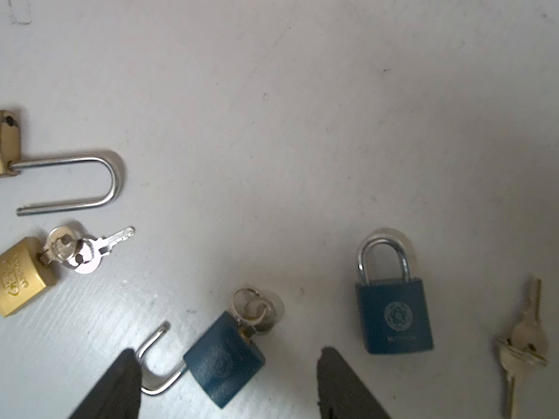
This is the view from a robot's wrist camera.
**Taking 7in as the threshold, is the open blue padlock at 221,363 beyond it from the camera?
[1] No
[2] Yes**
[1] No

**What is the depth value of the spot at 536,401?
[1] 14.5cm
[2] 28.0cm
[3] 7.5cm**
[1] 14.5cm

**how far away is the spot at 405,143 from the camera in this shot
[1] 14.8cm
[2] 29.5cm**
[1] 14.8cm

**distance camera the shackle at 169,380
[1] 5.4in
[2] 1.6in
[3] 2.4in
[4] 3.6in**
[1] 5.4in

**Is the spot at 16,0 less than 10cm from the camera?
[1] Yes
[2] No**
[2] No

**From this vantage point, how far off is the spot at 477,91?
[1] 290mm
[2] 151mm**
[2] 151mm

